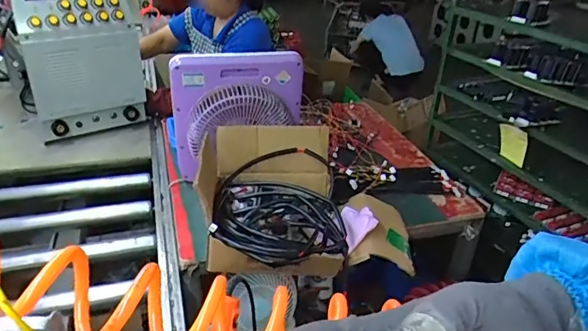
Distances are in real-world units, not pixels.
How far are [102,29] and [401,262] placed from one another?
3.387 ft

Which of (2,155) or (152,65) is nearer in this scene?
(2,155)

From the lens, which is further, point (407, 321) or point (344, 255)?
point (344, 255)

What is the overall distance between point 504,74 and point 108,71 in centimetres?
112.7

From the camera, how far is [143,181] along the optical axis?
52.07 inches

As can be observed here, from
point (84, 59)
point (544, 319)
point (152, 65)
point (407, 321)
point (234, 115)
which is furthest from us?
point (152, 65)

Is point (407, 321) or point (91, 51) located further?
point (91, 51)

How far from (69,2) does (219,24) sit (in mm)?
515

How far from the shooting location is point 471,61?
131.9 cm

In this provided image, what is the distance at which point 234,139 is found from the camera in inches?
43.19

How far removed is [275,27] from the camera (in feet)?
7.749

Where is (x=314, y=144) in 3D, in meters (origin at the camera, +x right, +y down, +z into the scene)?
(0.049, -0.050, 1.117)

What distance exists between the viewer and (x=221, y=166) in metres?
1.116

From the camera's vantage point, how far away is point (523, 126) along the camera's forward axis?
1.225m

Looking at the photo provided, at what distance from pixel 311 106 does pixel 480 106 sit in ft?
1.803

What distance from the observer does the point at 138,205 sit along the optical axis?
121.0cm

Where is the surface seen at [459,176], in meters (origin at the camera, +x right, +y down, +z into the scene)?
(0.517, 0.035, 1.456)

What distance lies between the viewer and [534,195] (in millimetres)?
1336

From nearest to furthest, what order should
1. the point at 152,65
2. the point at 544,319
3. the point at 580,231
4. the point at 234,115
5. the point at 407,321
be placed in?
the point at 407,321 → the point at 544,319 → the point at 234,115 → the point at 580,231 → the point at 152,65

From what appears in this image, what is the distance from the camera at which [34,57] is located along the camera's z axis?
50.00 inches

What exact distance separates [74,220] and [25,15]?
1.804 feet

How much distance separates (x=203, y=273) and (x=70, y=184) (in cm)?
56.5

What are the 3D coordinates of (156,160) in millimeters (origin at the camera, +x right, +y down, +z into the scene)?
(-406, -16, 1387)
